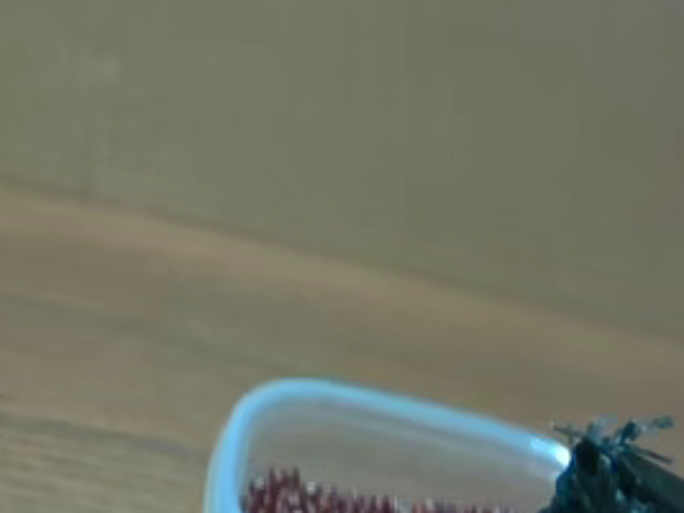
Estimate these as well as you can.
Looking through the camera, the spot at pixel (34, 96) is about 24 inches away.
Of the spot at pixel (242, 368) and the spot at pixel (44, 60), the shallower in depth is the spot at pixel (242, 368).
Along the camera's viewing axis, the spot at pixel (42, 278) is 21 inches out.
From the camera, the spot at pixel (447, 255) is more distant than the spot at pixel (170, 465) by 10 inches.
